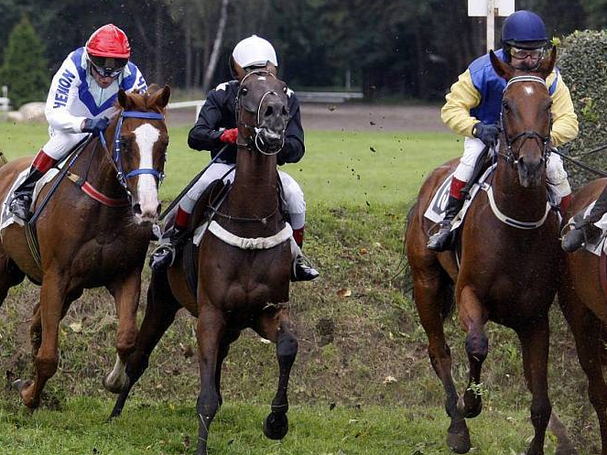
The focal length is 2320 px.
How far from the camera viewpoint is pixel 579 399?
63.8 feet

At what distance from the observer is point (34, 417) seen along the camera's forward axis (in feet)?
54.4

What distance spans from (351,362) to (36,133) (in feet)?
97.2

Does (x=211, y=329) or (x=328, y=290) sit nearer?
(x=211, y=329)

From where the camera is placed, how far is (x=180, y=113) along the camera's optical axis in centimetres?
6797

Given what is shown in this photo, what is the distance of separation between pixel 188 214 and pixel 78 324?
630 centimetres

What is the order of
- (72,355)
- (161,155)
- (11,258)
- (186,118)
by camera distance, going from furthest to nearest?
1. (186,118)
2. (72,355)
3. (11,258)
4. (161,155)

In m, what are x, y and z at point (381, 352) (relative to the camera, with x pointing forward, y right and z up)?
(22.12, 0.74, -1.18)

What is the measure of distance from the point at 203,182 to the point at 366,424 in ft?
10.2

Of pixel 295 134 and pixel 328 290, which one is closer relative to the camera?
pixel 295 134

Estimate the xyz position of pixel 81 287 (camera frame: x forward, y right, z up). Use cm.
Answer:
(1614, -154, -42)

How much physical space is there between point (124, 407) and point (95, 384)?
2.58 meters

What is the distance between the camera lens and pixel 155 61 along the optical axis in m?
74.8

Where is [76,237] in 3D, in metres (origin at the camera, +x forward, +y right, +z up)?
(15.71, -1.54, -0.07)

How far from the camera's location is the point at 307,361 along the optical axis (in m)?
21.7

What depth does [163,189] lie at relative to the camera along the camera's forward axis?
29000 millimetres

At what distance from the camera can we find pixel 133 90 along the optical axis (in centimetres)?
1636

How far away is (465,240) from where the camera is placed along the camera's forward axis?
14940 mm

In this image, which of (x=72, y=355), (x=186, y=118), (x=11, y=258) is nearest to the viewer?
(x=11, y=258)

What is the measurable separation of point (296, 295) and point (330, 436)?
244 inches

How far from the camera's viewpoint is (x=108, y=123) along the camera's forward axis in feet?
51.3

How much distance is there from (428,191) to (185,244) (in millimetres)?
2484

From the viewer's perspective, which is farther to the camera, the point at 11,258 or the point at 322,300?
the point at 322,300
